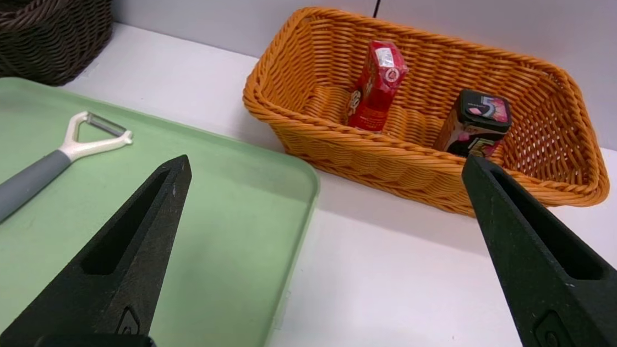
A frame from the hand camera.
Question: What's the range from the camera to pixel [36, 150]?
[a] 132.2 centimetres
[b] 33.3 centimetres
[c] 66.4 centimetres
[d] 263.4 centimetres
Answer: b

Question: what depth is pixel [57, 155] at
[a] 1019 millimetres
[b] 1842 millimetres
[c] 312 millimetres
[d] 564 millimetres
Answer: c

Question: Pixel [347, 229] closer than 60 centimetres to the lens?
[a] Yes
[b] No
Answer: a

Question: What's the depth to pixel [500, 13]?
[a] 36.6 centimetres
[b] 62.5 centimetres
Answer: a

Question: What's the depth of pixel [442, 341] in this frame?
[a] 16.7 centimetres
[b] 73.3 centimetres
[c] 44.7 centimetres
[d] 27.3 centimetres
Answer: d

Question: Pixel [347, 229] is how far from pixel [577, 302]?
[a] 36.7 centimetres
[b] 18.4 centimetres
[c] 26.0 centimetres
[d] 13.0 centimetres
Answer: c

